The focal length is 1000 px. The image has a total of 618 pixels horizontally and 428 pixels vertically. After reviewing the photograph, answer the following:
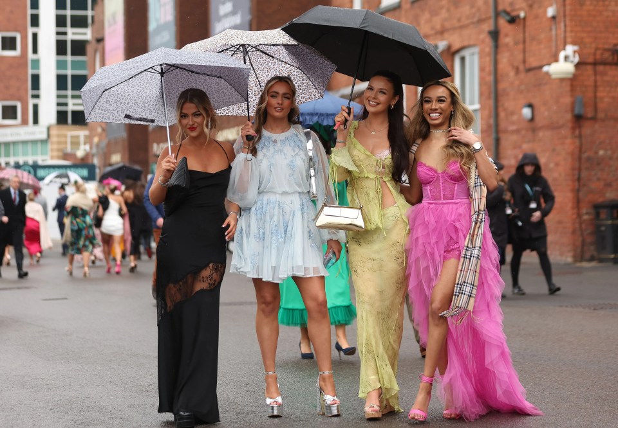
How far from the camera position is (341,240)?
629 centimetres

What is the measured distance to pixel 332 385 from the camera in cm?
606

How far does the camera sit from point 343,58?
21.8ft

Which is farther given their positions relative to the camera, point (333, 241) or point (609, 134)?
point (609, 134)

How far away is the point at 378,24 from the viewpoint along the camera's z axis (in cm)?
598

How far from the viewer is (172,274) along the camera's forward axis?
19.7ft

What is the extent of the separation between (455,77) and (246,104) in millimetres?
16930

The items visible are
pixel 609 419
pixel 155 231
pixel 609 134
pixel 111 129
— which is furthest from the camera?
pixel 111 129

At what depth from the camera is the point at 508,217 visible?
45.2ft

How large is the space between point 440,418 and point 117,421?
1921mm

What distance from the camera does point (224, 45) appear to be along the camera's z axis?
677 centimetres

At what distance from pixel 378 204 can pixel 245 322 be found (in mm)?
5161

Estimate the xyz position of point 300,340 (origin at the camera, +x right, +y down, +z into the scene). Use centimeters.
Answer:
(-8, 118, 933)

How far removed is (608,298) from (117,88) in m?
8.46

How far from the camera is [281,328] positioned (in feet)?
35.2

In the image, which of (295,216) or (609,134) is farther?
(609,134)

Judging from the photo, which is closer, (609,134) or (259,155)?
(259,155)

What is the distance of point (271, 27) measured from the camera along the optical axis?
117 feet

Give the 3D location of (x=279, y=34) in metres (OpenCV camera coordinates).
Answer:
(-0.21, -1.23, 6.86)

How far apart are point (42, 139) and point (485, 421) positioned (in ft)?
245

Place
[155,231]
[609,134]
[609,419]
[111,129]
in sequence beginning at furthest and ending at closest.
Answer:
[111,129], [609,134], [155,231], [609,419]

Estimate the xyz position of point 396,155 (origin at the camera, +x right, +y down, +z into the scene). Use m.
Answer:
(0.53, -0.36, 6.04)

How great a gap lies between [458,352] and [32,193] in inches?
838
